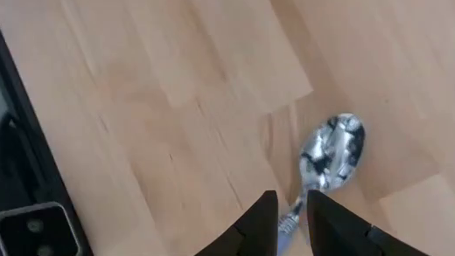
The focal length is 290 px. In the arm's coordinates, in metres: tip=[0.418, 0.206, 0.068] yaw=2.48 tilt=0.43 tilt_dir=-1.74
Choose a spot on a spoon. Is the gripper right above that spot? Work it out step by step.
Spoon: at (332, 149)
Spot straight below the gripper: (309, 185)
Offset right in the image ≈ 0.014 m
Offset up in the image ≈ 0.021 m
Image right, in the arm's axes = (cos(yaw), sin(yaw)) = (cos(2.48), sin(2.48)) = (-0.789, 0.614)
Image up, in the arm's axes = (-sin(yaw), cos(yaw)) = (-0.614, -0.789)
Move = offset right · image right + offset up · image up = 0.014 · (-0.789, 0.614) + 0.021 · (-0.614, -0.789) = (-0.024, -0.008) m
Target = tip + move = (0.418, 0.206) + (-0.024, -0.008) = (0.394, 0.198) m
Distance to move = √((-0.024)² + (-0.008)²) = 0.025 m
Lined up (within 0.02 m)? 0.025 ≥ 0.02, so no
